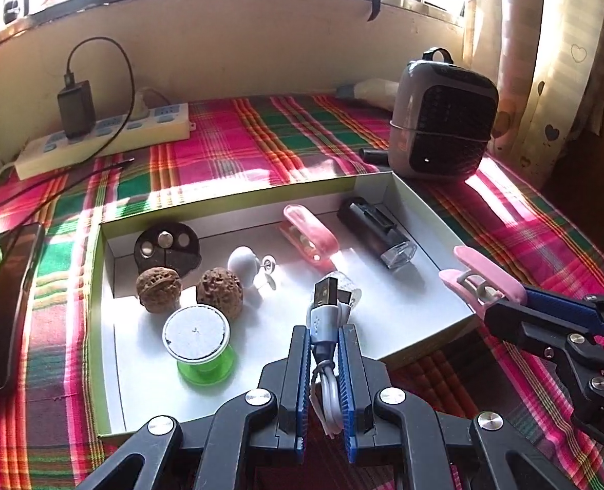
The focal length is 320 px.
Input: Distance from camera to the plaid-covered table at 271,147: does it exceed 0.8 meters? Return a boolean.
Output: false
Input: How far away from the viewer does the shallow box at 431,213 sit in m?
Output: roughly 0.229 meters
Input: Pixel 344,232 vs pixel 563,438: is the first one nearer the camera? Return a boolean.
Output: false
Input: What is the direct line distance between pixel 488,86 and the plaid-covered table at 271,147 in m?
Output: roughly 0.253 meters
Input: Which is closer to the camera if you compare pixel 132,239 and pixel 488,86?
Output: pixel 132,239
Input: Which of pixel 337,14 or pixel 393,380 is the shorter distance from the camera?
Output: pixel 393,380
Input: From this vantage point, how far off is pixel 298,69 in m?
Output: roughly 0.486 meters
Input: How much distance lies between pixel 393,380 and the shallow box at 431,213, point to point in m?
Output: roughly 0.130 meters
